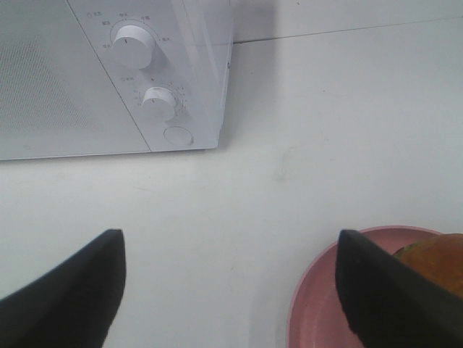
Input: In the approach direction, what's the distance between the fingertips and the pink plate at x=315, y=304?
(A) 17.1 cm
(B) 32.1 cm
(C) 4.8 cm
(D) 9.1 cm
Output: (A) 17.1 cm
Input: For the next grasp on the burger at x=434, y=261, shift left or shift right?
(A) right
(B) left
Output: (A) right
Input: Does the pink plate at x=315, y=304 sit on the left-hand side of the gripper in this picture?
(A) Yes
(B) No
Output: (B) No
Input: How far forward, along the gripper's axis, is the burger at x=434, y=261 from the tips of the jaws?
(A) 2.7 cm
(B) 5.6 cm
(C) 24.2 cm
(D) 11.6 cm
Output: (D) 11.6 cm
